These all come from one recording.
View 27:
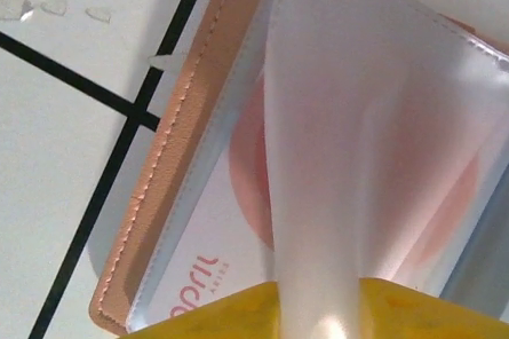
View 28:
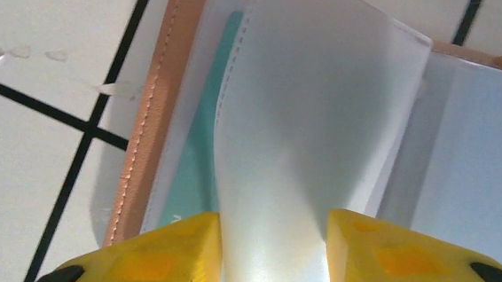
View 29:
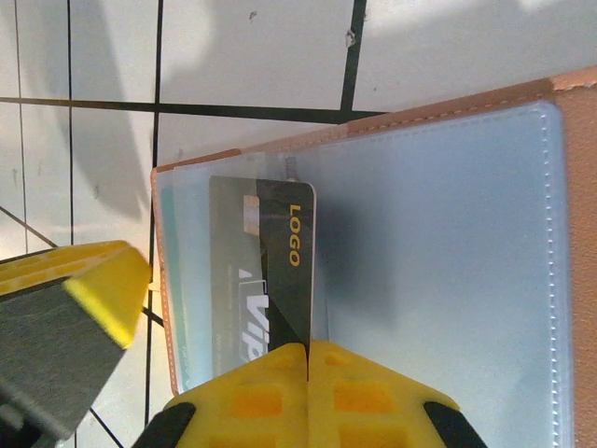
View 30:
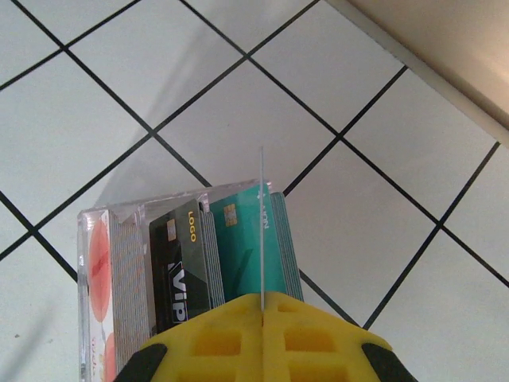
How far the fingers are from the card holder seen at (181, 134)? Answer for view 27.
2.1 inches.
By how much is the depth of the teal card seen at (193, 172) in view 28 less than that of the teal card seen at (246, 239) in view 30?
1.2 inches.
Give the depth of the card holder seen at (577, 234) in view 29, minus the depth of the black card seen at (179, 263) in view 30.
-3.3 inches.
